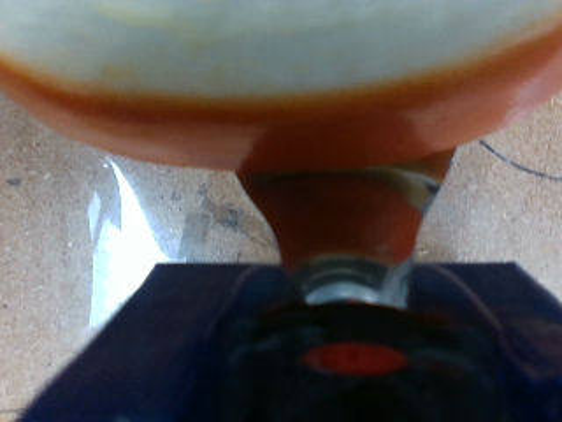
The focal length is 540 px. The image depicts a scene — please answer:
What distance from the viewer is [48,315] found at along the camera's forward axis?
0.254 m

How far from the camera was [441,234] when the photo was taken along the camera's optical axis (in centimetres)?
24.3

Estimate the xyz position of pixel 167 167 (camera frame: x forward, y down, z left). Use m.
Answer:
(0.249, -0.019, 0.057)

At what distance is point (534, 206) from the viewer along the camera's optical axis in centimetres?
24.0

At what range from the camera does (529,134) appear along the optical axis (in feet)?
0.787

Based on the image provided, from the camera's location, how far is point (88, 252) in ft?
0.827

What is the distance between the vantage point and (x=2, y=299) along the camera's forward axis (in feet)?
0.837

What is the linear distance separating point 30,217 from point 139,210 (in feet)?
0.170

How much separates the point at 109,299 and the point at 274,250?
81 millimetres

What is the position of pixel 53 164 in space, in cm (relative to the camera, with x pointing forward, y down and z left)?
(25.3, -2.1, 11.1)

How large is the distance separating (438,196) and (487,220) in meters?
0.024

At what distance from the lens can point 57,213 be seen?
0.253 m

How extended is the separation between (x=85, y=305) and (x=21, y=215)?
0.052m

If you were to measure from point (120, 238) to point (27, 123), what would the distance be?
0.069m

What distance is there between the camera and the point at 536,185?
0.788 feet

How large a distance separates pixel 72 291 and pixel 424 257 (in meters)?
0.163

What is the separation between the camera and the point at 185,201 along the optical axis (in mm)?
249

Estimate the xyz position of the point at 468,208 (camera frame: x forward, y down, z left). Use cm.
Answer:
(24.2, -0.1, -8.0)
